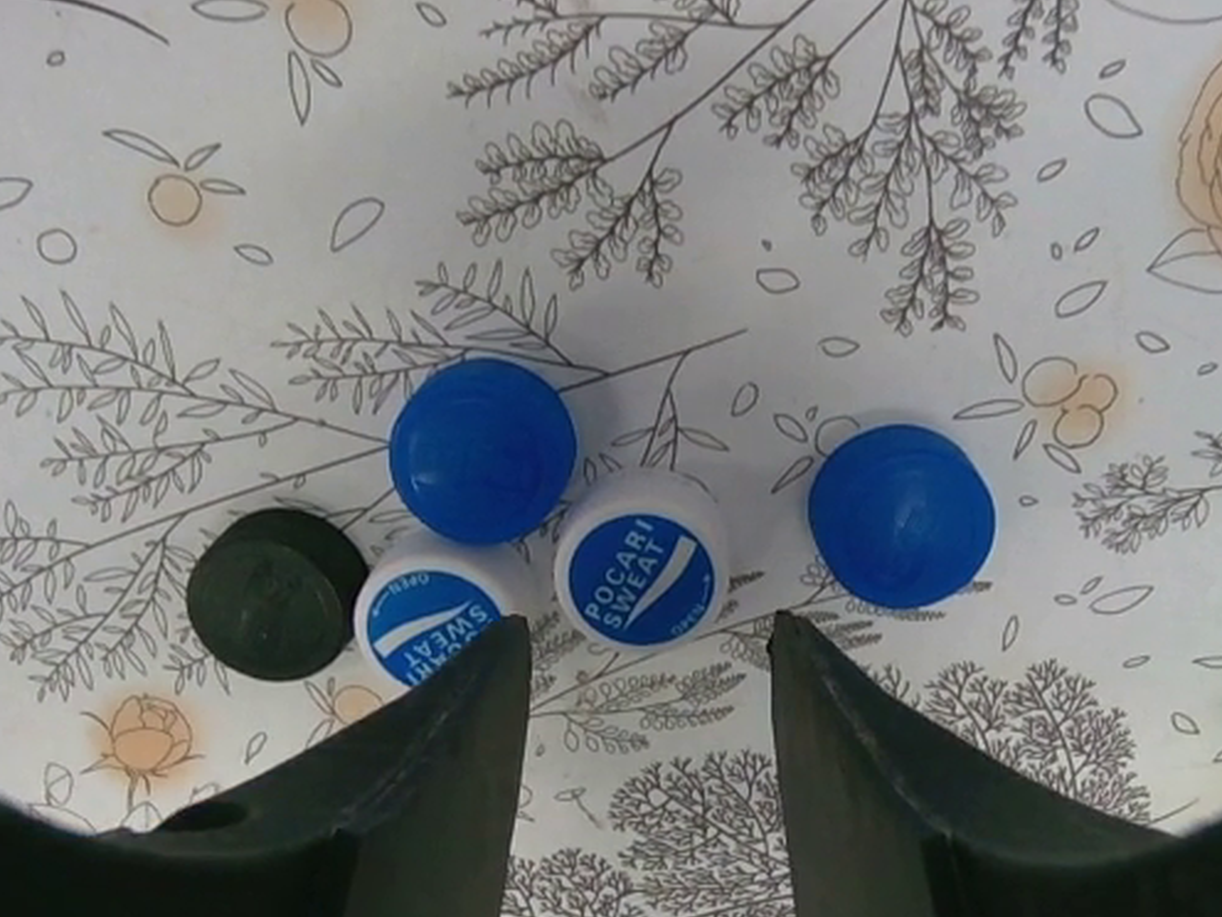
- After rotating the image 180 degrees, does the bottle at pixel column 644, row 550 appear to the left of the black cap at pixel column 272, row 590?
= yes
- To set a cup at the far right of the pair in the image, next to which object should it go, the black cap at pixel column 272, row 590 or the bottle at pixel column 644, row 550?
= the bottle
